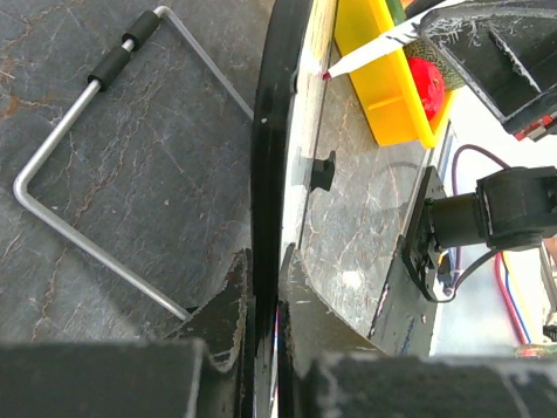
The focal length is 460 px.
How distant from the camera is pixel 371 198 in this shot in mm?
470

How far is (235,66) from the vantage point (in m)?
0.322

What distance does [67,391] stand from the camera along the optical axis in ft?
0.107

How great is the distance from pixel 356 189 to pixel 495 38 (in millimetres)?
232

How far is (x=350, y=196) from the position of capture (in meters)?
0.431

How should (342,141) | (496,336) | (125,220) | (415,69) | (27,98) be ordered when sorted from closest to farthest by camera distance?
1. (27,98)
2. (125,220)
3. (342,141)
4. (415,69)
5. (496,336)

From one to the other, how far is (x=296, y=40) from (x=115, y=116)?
6.33 inches

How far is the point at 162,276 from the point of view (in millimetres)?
235

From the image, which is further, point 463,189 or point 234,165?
point 463,189

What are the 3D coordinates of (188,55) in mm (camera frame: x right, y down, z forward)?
(-56, -96, 283)

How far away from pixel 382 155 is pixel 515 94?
0.895 ft

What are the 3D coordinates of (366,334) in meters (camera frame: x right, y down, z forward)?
(0.078, 0.110, 0.407)

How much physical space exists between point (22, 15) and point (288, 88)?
0.168 meters

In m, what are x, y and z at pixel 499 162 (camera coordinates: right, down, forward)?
(0.408, -0.087, 0.848)

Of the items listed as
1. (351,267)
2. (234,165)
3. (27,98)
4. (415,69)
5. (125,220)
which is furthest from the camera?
(415,69)

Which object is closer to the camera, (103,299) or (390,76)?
(103,299)

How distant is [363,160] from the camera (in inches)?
18.52

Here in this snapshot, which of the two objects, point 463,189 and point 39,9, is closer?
point 39,9

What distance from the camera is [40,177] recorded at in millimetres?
192

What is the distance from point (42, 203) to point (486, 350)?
70.8cm

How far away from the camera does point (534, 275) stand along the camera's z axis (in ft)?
3.621

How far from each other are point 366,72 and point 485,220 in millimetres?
215

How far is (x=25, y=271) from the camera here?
180 mm
